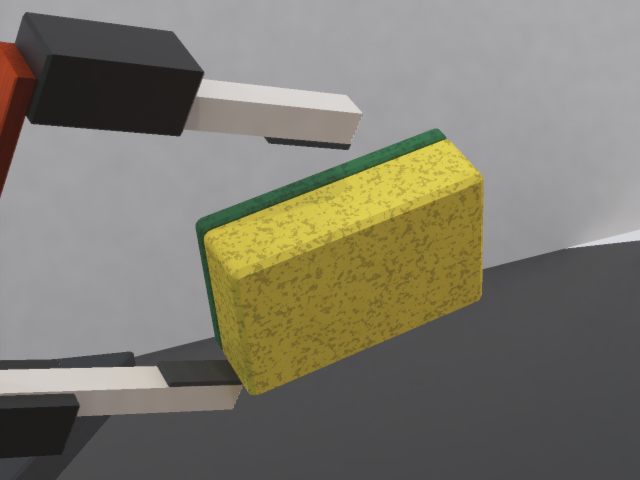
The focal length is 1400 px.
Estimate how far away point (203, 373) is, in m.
0.471
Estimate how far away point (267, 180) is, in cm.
414.0
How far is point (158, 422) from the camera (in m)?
3.501
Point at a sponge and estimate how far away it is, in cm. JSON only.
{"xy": [343, 259], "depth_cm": 44.8}
